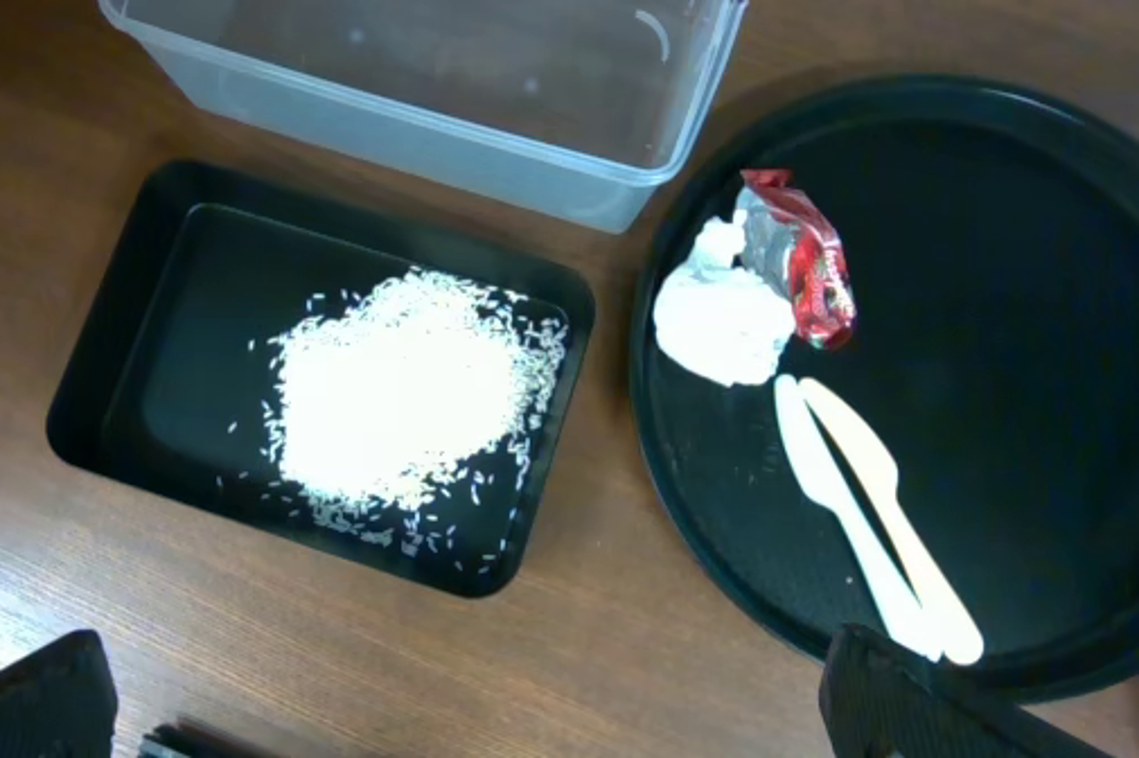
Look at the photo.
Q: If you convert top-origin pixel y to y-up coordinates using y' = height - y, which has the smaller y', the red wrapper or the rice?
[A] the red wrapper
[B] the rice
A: [B]
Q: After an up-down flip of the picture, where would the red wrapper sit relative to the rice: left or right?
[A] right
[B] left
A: [A]
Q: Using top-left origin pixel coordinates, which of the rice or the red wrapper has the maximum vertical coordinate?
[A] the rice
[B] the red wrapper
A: [A]
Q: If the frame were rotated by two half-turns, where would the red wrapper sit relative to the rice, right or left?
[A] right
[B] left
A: [A]
